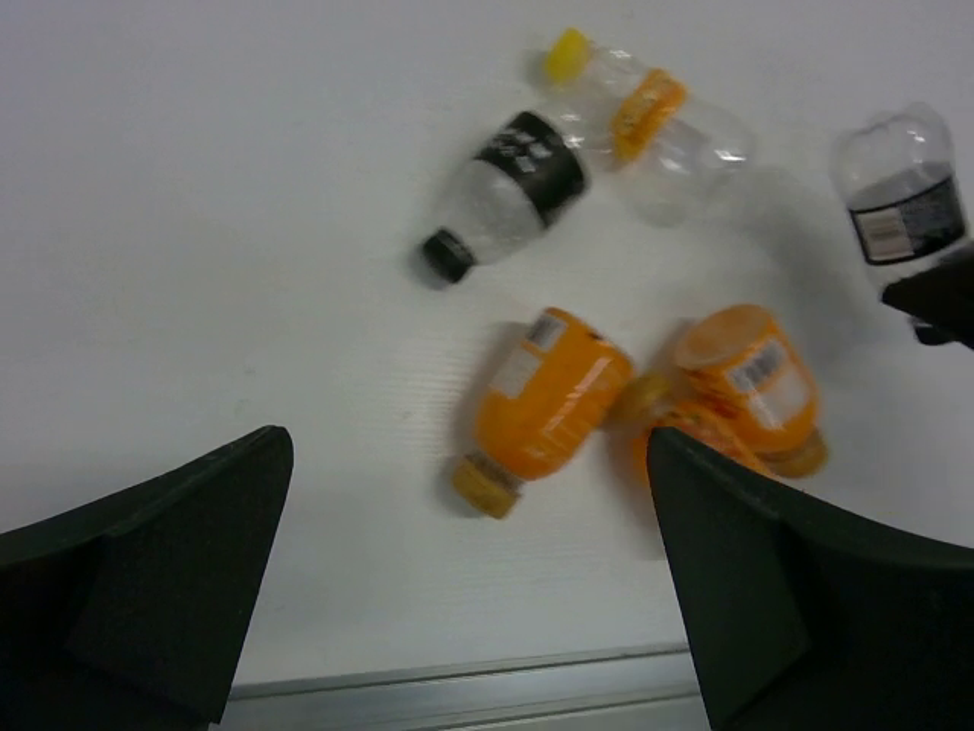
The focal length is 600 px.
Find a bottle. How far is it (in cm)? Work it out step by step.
Location: (556, 387)
Edges: (472, 505), (596, 331)
Size in pixels = √((596 − 472)² + (505 − 331)²) = 214 px
Real size ≈ 11.5 cm
Distance from the camera = focal length × real size / size in pixels = 600 × 11.5 / 214 = 32.2 cm
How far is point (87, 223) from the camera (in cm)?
31.9
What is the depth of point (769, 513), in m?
0.088
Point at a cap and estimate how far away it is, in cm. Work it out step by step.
Location: (569, 54)
Edges: (552, 46), (583, 69)
Size in pixels = √((583 − 552)² + (69 − 46)²) = 39 px
Real size ≈ 2.5 cm
Distance from the camera = focal length × real size / size in pixels = 600 × 2.5 / 39 = 38.5 cm
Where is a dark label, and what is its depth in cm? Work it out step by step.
Location: (528, 151)
Edges: (502, 130), (573, 201)
Size in pixels = √((573 − 502)² + (201 − 130)²) = 100 px
Real size ≈ 5.8 cm
Distance from the camera = focal length × real size / size in pixels = 600 × 5.8 / 100 = 34.8 cm
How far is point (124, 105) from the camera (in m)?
0.331
